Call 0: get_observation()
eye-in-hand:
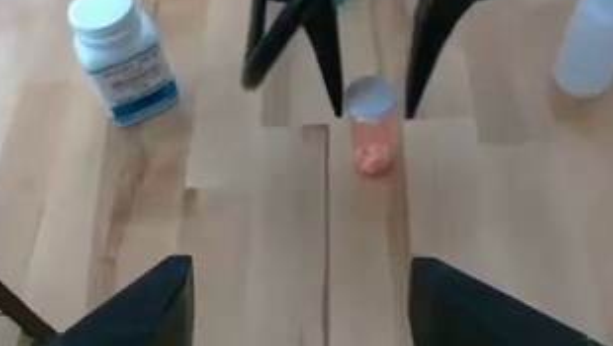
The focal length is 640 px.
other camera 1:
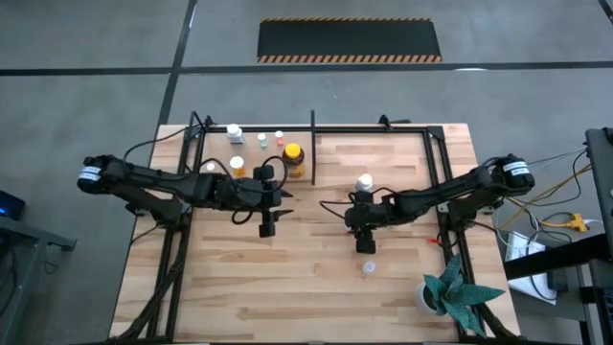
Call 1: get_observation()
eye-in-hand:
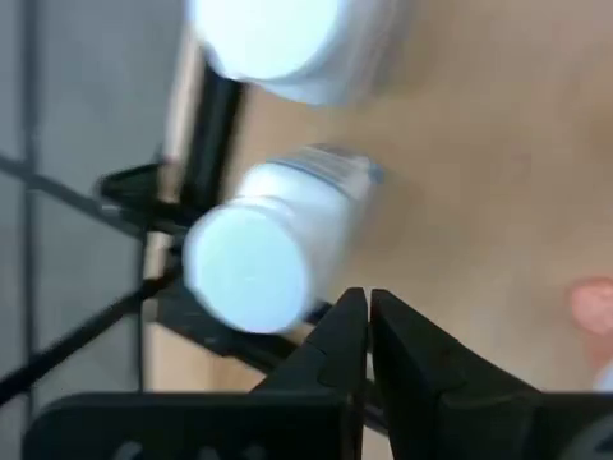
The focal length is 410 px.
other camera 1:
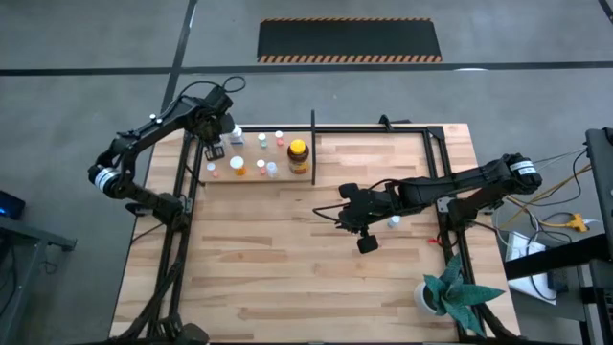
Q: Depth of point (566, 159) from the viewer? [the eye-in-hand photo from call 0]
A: 36.8 centimetres.
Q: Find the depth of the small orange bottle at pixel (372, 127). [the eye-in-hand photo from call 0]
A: 33.6 centimetres.
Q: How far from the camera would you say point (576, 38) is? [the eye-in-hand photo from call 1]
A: 13.9 centimetres.
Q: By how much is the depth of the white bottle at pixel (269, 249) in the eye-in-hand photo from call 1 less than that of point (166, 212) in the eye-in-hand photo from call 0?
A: 25.0 centimetres.
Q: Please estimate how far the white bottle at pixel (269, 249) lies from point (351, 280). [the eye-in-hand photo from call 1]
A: 9.0 centimetres.
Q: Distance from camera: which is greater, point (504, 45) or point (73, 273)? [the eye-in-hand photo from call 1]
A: Point (73, 273).
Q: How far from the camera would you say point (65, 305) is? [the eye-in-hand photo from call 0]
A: 34.3 centimetres.
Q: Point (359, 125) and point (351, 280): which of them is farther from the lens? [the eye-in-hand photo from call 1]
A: Point (351, 280).
